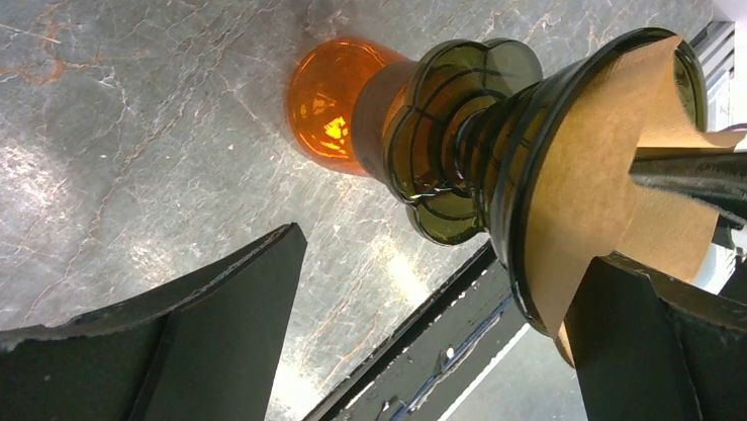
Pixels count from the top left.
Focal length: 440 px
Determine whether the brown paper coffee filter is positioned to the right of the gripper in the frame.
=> yes
